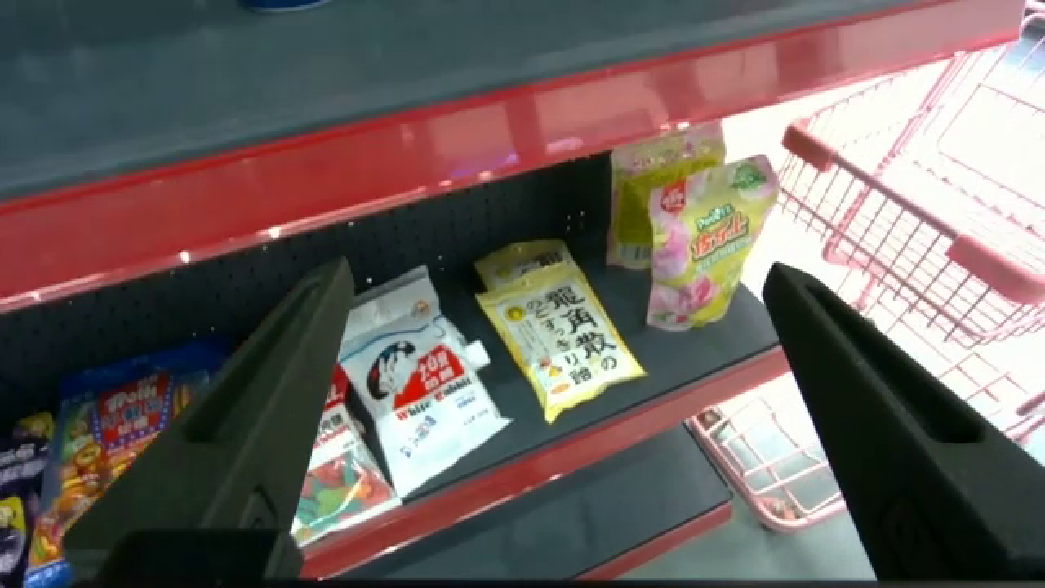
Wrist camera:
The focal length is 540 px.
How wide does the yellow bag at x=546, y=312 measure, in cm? 12.9 centimeters.
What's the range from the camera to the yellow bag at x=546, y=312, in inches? 26.0 inches.
